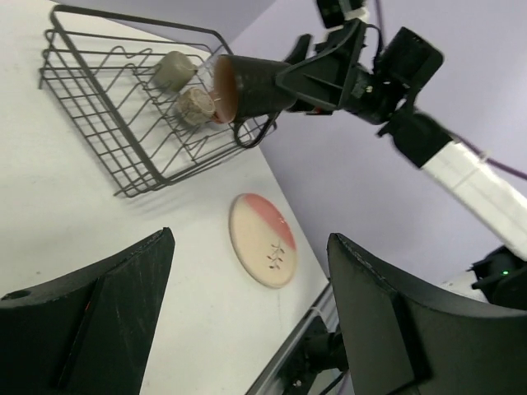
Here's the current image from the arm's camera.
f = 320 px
Question: Are my fingertips within 8.9cm of the mug at (255, 84)? Return a boolean.
Answer: false

